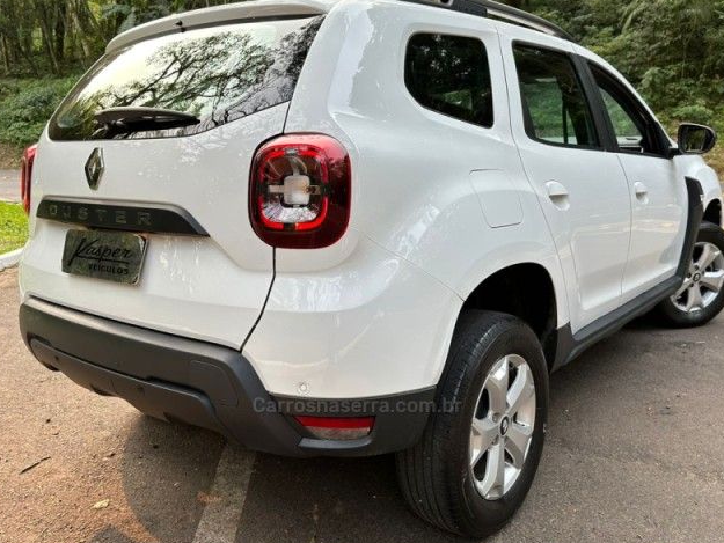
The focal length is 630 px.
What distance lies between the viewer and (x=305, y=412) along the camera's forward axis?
1.79 m

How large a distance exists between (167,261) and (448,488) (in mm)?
1123

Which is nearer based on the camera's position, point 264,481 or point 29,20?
point 264,481

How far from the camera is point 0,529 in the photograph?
2.29 m

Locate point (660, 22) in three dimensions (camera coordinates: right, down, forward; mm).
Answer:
(8419, -7021, 17750)

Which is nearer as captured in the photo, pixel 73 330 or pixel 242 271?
pixel 242 271

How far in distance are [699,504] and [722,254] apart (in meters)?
2.56

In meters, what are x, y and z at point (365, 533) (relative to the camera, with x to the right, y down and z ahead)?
(0.01, 0.92, 2.25)

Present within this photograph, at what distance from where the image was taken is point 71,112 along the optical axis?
2.46m

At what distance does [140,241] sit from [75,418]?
158 cm

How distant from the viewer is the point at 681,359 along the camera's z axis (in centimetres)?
388

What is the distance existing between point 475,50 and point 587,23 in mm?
20328

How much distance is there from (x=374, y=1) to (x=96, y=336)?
1.40 meters

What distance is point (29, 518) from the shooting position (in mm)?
2351

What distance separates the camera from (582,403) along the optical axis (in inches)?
129

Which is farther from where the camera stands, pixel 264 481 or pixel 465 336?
pixel 264 481

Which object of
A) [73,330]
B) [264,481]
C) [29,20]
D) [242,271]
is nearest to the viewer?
[242,271]

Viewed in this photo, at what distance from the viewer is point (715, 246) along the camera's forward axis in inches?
172

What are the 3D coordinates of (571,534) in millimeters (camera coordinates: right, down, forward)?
(730, 915, 2239)

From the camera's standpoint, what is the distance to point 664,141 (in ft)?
12.3

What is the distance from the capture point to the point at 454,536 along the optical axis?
223cm

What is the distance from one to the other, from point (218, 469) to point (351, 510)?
63cm

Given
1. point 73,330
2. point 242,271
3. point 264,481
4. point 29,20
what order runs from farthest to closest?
1. point 29,20
2. point 264,481
3. point 73,330
4. point 242,271
